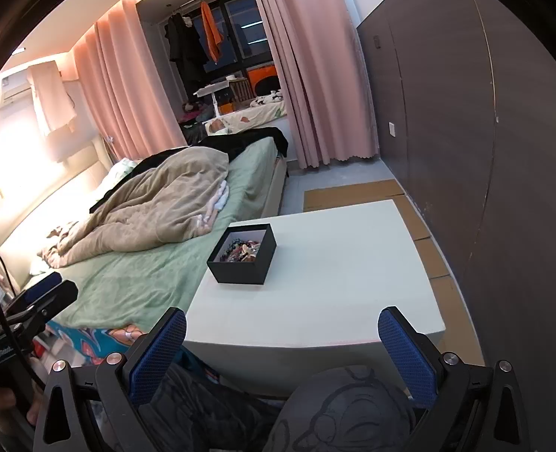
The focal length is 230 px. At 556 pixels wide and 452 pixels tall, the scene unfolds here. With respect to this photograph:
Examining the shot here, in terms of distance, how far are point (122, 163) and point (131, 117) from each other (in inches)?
39.04

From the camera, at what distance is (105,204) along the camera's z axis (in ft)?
2.986

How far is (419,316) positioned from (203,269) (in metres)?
0.461

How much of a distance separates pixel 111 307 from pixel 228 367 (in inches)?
14.71

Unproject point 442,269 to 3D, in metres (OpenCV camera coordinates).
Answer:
(0.708, 0.171, 0.791)

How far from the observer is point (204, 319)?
0.382 metres

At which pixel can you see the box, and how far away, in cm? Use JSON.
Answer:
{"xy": [240, 271], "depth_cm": 41.6}

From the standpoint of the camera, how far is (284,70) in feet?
4.784

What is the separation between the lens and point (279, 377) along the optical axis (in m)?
0.390

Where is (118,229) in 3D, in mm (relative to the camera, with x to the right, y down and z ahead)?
(-638, 2, 761)

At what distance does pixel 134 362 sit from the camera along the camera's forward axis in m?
0.060

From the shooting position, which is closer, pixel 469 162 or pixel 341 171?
pixel 469 162

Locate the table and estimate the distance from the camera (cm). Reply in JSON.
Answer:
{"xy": [334, 285], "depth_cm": 37.5}

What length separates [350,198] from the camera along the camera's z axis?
1455 millimetres

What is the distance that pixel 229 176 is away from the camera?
103.0 cm

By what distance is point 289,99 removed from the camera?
158.6 cm

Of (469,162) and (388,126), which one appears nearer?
(469,162)

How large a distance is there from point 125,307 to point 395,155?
1.672m

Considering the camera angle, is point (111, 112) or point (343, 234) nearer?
point (343, 234)
